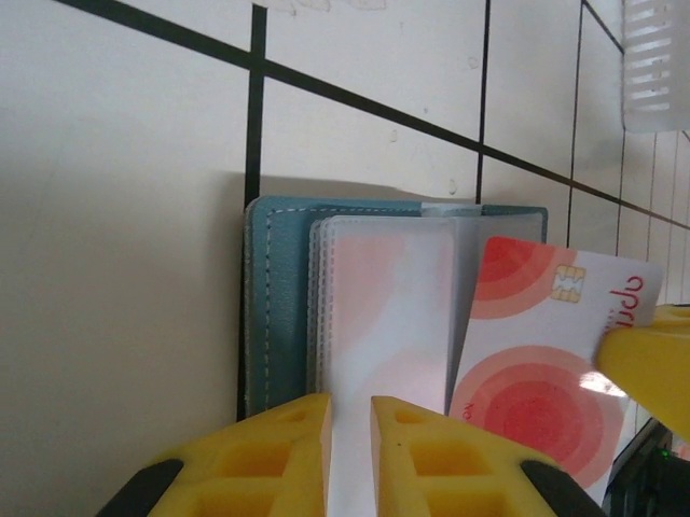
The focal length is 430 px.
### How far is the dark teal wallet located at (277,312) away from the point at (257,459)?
3.0 centimeters

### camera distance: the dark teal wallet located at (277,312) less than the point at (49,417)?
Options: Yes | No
No

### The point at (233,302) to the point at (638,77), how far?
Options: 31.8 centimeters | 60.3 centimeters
31.8 centimeters

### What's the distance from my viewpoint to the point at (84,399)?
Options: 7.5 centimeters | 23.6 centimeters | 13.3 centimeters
7.5 centimeters

